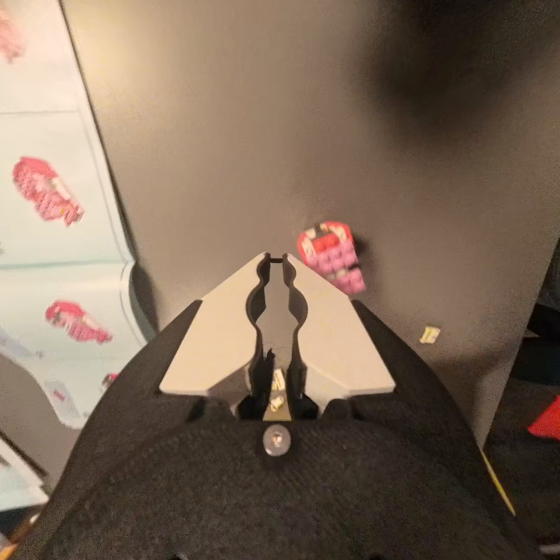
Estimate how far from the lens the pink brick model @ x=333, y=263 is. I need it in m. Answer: around 0.159 metres
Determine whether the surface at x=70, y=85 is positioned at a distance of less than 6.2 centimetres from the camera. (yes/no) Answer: no
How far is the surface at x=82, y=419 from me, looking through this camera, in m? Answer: around 0.259 metres
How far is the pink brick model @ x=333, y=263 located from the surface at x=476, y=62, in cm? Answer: around 15.5 centimetres
